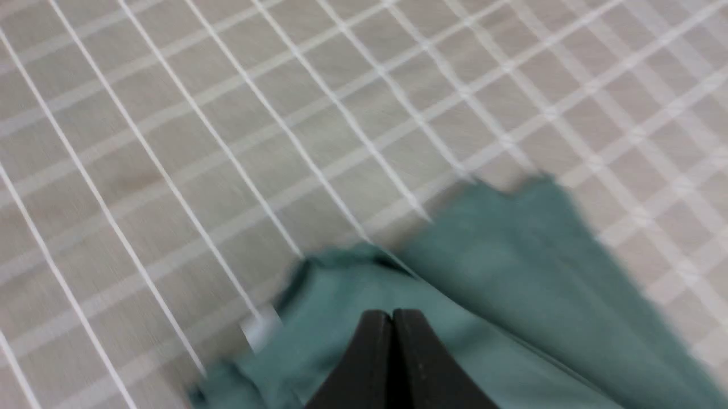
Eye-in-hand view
[request] Distance of the point at (x=611, y=263) from the lens, in mm?
[reply] Approx. 340 millimeters
[request] Looking at this photo, what's the depth of the point at (x=145, y=103), in mm?
[reply] Approx. 351 millimeters
[request] Distance of the point at (x=213, y=252) relative to the point at (x=602, y=63), in mm?
[reply] Approx. 315 millimeters
[request] How far is the point at (x=658, y=329) from where the picture was taken, in mm?
[reply] Approx. 330 millimeters
[request] Estimate the real-world distance between the point at (x=145, y=103) and the point at (x=166, y=22). (Unit: mm)
[reply] Approx. 69 millimeters
[request] Taking depth into account, what's the distance between the point at (x=658, y=329) and the point at (x=241, y=32), in mm?
[reply] Approx. 350 millimeters
[request] Which is the closer of the two, the point at (x=602, y=63) or the point at (x=213, y=252)?
[reply] The point at (x=213, y=252)
